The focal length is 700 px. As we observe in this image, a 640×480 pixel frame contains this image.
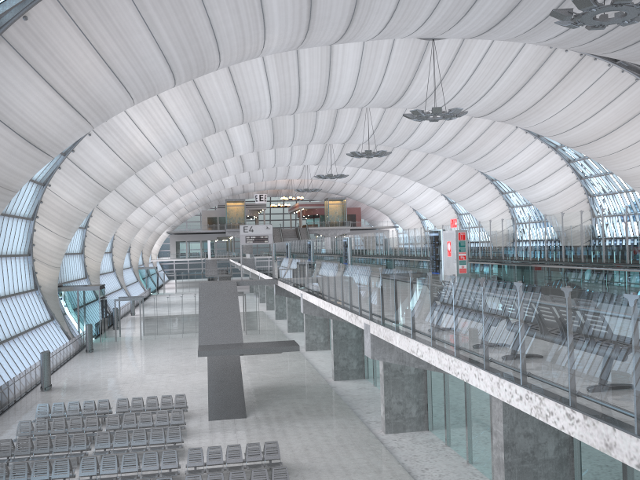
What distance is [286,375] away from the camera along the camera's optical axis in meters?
35.1

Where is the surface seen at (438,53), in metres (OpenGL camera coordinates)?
(7.67, 12.08, -44.74)

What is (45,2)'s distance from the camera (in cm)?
2363

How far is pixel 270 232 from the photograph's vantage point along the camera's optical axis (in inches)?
1317

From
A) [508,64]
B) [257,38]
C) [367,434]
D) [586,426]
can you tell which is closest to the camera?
[586,426]

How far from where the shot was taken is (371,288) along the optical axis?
13453 mm

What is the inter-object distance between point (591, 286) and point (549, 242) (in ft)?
16.5

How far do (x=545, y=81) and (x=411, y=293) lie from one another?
134 feet

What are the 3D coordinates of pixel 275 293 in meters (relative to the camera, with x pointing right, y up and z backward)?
(-2.13, -2.56, -33.49)

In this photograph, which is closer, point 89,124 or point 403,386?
point 403,386

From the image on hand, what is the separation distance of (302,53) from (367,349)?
105 ft

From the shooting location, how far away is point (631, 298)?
510 centimetres

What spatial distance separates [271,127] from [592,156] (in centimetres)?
2788

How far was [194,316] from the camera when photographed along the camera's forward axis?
171ft

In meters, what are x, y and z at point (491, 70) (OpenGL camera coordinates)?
(11.54, 11.43, -46.49)

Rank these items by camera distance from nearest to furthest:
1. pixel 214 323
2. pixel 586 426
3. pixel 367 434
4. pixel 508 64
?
pixel 586 426
pixel 367 434
pixel 214 323
pixel 508 64

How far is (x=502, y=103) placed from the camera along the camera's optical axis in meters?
50.3

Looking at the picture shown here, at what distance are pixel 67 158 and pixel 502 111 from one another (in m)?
30.6

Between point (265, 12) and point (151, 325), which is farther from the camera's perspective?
point (151, 325)

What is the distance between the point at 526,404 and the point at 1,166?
2573 centimetres

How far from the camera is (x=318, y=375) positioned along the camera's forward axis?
114 feet

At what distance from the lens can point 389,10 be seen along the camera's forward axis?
3037cm

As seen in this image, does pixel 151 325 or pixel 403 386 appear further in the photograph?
pixel 151 325
